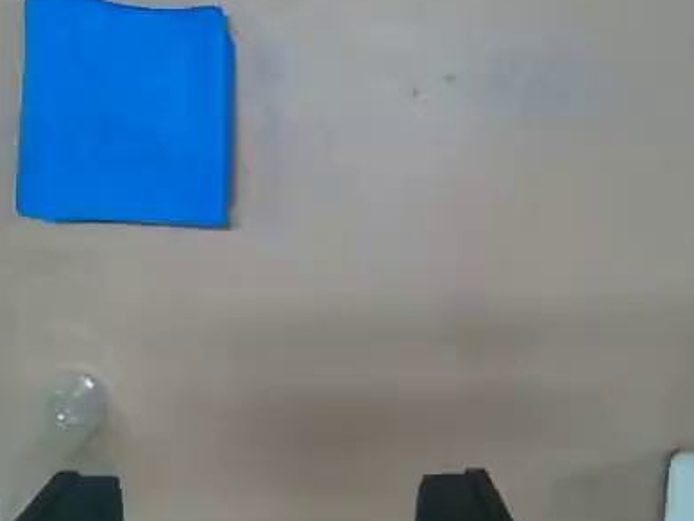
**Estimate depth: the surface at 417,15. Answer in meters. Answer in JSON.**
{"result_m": 0.593}

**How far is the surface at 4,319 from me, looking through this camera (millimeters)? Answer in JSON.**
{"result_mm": 631}

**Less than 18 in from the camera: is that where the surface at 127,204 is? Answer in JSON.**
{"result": false}

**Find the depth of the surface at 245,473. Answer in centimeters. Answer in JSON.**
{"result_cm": 64.1}

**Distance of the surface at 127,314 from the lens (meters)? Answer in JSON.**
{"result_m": 0.627}

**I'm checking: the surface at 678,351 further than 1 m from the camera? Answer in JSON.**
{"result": false}

